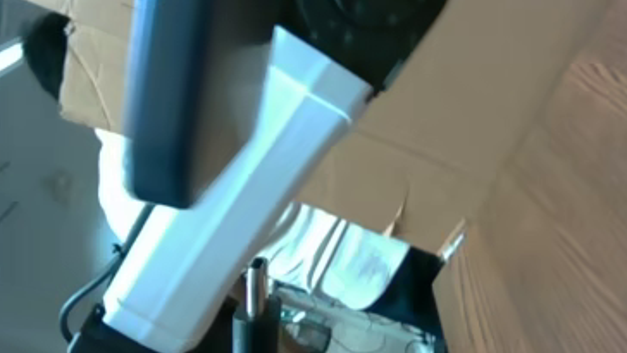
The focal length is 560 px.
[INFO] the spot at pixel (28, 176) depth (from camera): 171.8 inches.
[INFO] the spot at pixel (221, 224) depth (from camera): 10.8 inches.
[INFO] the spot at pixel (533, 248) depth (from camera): 27.6 inches.
